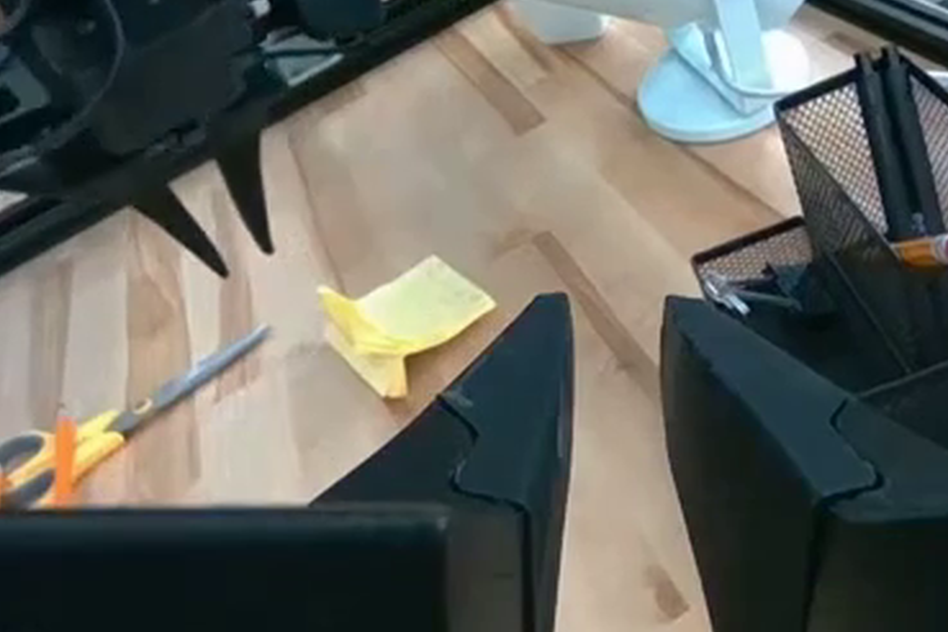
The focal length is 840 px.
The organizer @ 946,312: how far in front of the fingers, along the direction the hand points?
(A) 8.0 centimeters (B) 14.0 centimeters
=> (B) 14.0 centimeters
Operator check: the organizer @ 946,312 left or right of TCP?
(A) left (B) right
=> (B) right
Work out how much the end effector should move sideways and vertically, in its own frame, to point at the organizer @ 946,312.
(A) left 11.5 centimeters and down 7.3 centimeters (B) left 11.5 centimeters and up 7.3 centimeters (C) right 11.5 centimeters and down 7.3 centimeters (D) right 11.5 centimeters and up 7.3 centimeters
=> (C) right 11.5 centimeters and down 7.3 centimeters
